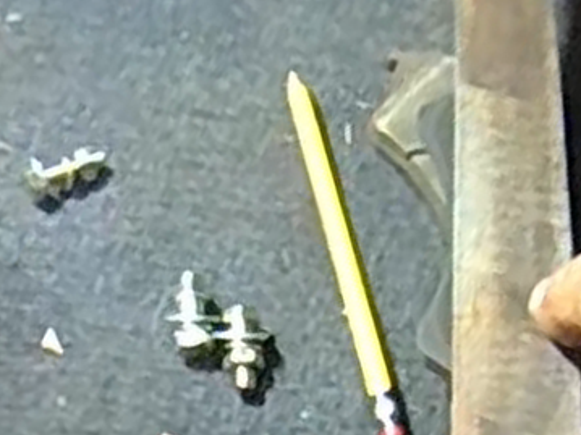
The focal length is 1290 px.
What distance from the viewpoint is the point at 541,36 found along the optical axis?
0.460 metres

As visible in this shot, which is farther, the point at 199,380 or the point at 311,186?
the point at 311,186

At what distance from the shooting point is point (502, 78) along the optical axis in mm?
450

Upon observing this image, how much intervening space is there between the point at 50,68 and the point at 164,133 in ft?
0.204

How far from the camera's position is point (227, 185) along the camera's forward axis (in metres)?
0.484

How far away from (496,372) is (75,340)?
0.155 meters

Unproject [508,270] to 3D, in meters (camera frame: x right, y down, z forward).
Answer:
(0.066, 0.016, 0.388)

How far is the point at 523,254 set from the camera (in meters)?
0.392

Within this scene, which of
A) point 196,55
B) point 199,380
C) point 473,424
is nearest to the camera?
point 473,424

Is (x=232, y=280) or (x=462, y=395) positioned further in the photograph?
(x=232, y=280)

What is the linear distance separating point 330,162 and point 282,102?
36 mm

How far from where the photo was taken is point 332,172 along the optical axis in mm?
488

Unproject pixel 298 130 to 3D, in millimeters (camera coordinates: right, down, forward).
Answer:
(3, -34, 498)

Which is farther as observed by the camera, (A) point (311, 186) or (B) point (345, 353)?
(A) point (311, 186)

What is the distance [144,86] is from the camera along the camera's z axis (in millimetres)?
521

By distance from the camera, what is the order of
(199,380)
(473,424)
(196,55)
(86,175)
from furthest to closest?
(196,55) > (86,175) > (199,380) > (473,424)

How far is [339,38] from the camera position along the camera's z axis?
549 millimetres

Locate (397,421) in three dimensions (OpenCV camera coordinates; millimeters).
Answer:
(35, 66, 416)

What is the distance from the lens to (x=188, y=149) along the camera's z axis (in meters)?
0.496

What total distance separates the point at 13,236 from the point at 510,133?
0.182 meters

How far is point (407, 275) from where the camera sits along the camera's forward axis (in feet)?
1.506

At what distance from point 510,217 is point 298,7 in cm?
19.7

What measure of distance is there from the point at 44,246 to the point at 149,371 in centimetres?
6.7
